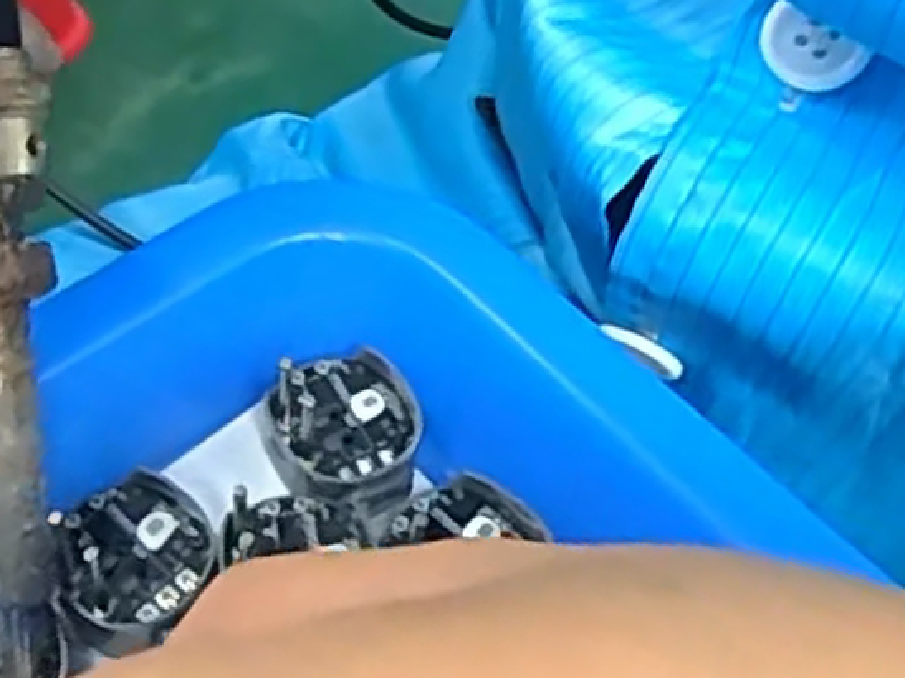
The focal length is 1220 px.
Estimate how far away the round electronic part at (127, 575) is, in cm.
20.0
